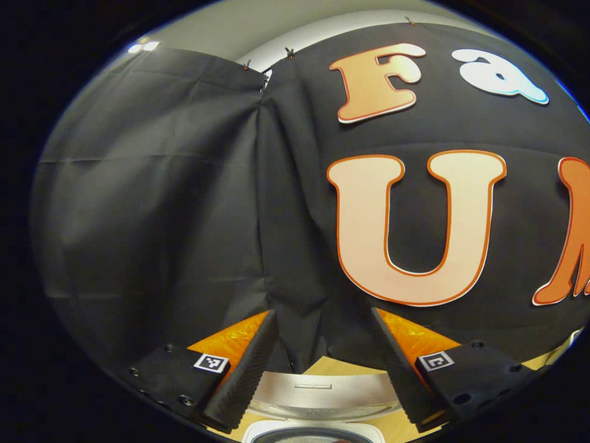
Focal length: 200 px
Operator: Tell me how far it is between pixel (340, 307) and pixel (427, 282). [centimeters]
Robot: 27 centimeters
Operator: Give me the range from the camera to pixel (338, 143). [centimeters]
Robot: 42 centimeters
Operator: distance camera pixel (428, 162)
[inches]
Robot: 10 inches
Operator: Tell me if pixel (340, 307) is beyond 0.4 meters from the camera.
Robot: yes
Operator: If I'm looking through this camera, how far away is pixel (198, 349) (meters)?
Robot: 0.08 meters
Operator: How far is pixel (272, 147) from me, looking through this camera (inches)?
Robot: 24 inches
